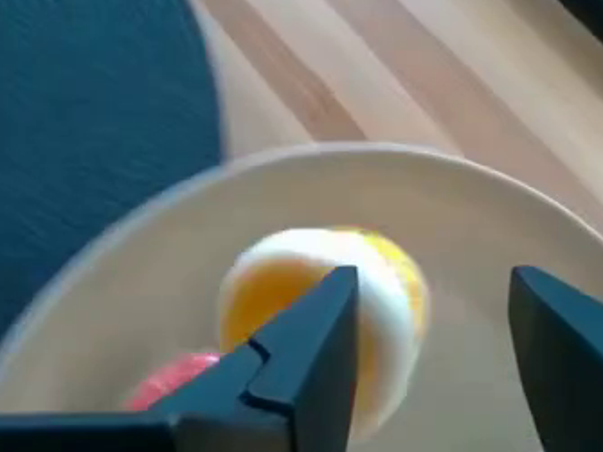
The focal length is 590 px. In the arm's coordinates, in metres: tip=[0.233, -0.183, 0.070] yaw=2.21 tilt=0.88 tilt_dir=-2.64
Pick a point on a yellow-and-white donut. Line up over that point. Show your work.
Yellow-and-white donut: at (373, 296)
Going straight down, the gripper lands at: (407, 338)
Error right in the picture ~ -0.009 m
Error up in the picture ~ 0.008 m
Picture right, in the arm's axes = (cos(yaw), sin(yaw)) = (cos(2.21), sin(2.21)) = (-0.597, 0.803)
Picture up, in the arm's axes = (-sin(yaw), cos(yaw)) = (-0.803, -0.597)
Move = error right * picture right + error up * picture up = -0.009 * (-0.597, 0.803) + 0.008 * (-0.803, -0.597) = (-0.001, -0.012) m
New position = tip + move = (0.233, -0.183) + (-0.001, -0.012) = (0.232, -0.195) m
Distance to move = sqrt((-0.001)**2 + (-0.012)**2) = 0.012 m
Lined up before moving (within 0.02 m)? 0.012 < 0.02, so yes
